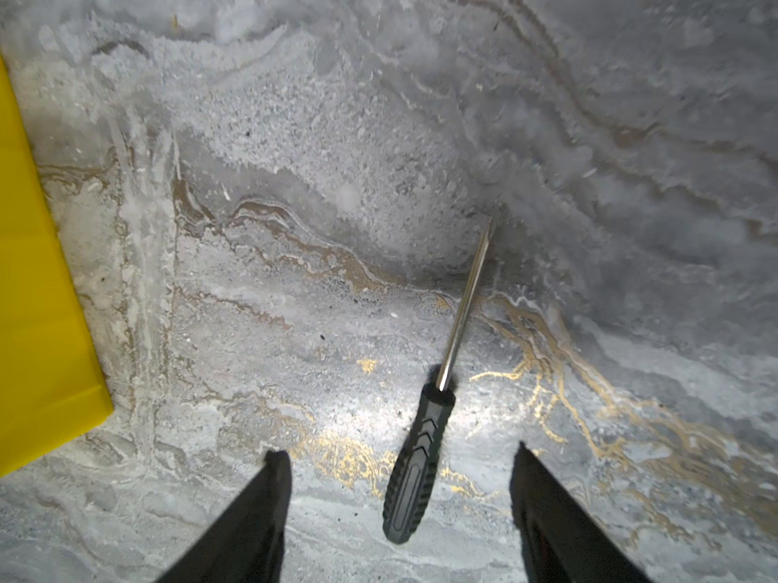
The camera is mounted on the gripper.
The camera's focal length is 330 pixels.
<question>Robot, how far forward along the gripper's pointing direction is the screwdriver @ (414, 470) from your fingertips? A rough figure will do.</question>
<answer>I'd say 3 cm.</answer>
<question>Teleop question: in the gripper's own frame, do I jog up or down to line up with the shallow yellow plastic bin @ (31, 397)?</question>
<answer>Go down.</answer>
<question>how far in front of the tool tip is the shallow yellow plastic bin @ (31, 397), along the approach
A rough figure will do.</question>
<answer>Looks like 7 cm.</answer>
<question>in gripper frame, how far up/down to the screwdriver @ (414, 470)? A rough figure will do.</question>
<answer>It's 5 cm down in the gripper's frame.</answer>
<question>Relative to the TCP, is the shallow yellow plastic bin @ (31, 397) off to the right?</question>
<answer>no</answer>
